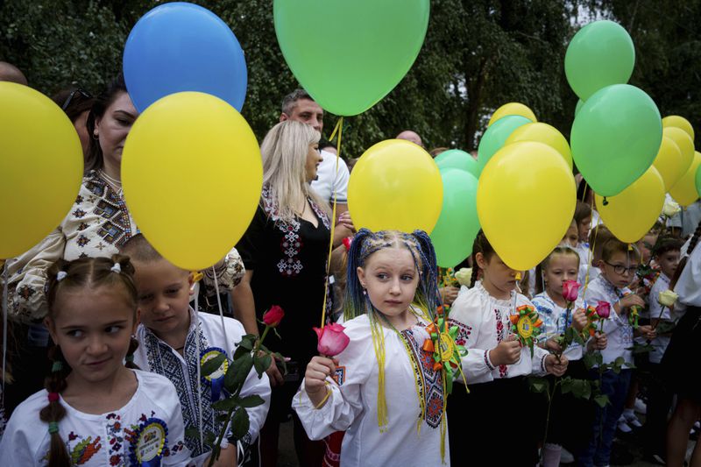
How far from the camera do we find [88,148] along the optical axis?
2.29 meters

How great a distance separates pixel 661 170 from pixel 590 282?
4.83ft

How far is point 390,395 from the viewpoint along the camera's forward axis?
6.84 ft

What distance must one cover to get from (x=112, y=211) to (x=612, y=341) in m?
3.17

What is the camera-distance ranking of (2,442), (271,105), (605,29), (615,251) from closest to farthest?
(2,442) < (615,251) < (605,29) < (271,105)

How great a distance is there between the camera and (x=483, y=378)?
256cm

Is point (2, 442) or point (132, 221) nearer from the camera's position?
point (2, 442)

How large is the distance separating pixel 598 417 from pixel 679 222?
3507mm

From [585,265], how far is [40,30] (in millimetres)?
6567

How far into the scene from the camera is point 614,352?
356 centimetres

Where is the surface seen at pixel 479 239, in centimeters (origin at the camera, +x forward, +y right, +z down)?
(309, 74, 4)

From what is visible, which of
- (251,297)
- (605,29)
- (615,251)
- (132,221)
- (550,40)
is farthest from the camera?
(550,40)

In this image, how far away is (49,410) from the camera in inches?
59.9

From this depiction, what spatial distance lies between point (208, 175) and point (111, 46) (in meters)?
6.49

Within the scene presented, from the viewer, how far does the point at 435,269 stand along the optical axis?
2.40 meters

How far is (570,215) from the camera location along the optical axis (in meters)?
2.65

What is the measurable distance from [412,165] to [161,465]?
169 centimetres

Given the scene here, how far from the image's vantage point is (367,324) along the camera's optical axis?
2174mm

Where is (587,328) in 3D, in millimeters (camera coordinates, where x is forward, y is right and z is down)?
(2912, 1283, 512)

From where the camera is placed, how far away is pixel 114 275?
5.41 feet

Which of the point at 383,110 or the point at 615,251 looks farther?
the point at 383,110

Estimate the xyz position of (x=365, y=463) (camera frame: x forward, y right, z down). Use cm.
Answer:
(208, 6, 89)

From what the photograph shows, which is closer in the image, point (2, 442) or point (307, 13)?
point (2, 442)
